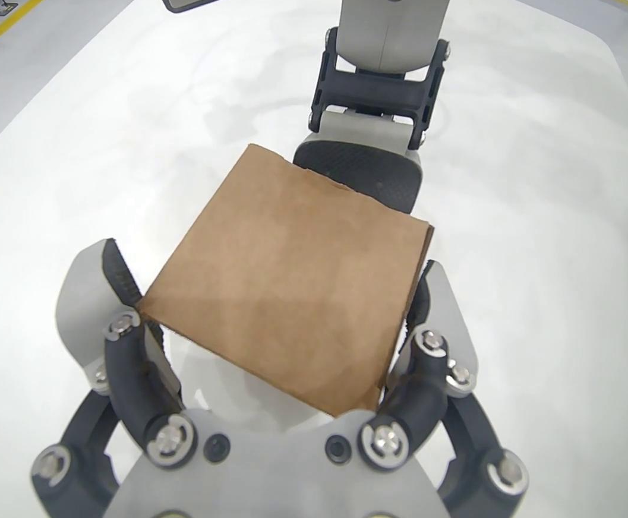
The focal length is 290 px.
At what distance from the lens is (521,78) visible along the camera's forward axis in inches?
12.31

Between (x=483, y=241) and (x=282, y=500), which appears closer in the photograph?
(x=282, y=500)

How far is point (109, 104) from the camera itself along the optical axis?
20.9 cm

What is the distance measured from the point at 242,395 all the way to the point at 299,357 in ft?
0.278

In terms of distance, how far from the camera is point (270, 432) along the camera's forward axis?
0.149 metres

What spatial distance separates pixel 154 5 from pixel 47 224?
0.271 metres

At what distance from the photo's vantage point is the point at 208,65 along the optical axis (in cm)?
24.3

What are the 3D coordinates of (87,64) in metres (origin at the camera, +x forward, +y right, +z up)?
(0.221, -0.206, 0.179)

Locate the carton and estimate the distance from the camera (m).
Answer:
(286, 285), 0.094 m

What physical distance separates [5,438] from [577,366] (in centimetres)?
34.2

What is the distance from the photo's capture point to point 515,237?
22.7cm

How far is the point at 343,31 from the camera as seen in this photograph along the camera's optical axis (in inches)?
4.14

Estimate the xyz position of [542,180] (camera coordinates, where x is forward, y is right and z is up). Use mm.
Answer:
(256, 198, 68)

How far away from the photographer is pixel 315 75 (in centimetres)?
25.8

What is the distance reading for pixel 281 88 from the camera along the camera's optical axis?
0.245 meters

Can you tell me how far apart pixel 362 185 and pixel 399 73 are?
4.8 centimetres

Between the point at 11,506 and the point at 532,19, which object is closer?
the point at 11,506

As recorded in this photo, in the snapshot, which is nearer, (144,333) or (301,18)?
(144,333)
